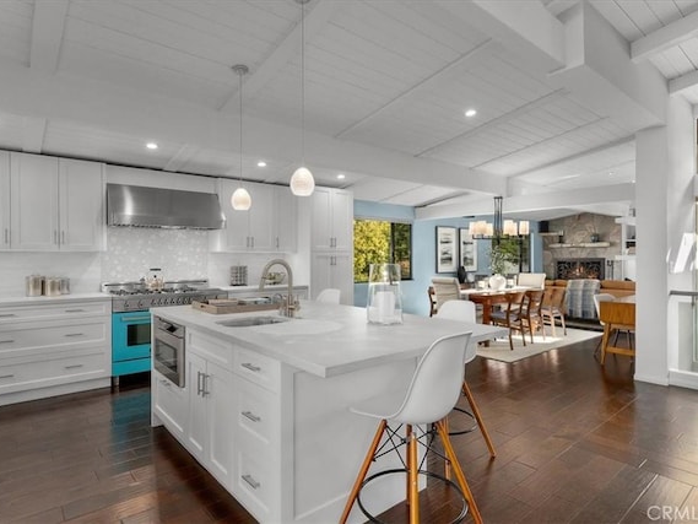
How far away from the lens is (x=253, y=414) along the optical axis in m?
1.97

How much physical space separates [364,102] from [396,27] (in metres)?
1.04

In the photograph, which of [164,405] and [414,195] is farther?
[414,195]

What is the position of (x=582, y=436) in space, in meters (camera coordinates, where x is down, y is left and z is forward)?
(1.25, -1.67, 3.00)

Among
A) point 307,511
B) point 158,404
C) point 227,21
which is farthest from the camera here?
point 158,404

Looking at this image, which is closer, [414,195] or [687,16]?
[687,16]

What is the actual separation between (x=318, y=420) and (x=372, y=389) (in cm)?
31

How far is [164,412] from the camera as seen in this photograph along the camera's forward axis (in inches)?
120

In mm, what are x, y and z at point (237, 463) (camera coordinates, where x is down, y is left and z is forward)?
(1018, 564, 2137)

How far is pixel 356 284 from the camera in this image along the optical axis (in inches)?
310

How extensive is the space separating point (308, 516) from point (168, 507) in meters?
0.83

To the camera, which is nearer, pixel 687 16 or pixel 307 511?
pixel 307 511

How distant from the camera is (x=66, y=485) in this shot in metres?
2.42

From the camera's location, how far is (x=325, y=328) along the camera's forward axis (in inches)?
89.7

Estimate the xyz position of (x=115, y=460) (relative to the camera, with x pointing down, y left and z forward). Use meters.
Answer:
(1.27, 1.49, 2.70)

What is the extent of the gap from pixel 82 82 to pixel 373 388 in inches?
121

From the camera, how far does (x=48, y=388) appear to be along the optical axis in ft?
13.1

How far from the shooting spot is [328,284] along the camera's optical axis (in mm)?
6149

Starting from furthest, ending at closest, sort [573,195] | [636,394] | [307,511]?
[573,195], [636,394], [307,511]

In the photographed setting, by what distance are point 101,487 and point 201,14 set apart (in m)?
2.83

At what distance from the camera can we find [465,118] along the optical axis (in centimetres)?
439

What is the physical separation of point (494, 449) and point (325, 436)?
146cm

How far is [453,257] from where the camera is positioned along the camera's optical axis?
9.71 m
